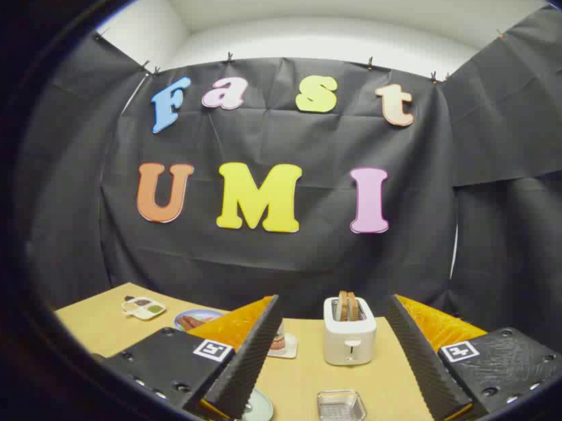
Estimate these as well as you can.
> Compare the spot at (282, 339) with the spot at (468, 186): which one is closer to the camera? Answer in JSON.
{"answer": "spot at (282, 339)"}
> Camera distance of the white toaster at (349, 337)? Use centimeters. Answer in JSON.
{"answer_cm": 37.2}
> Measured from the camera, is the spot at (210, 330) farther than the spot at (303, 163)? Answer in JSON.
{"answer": false}
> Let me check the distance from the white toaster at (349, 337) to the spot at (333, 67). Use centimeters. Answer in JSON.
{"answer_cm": 123.5}
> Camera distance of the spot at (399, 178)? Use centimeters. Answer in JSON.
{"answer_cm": 77.5}
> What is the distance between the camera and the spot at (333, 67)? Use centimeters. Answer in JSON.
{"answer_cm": 84.7}
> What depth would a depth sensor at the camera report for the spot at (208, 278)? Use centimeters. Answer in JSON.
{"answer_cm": 84.1}
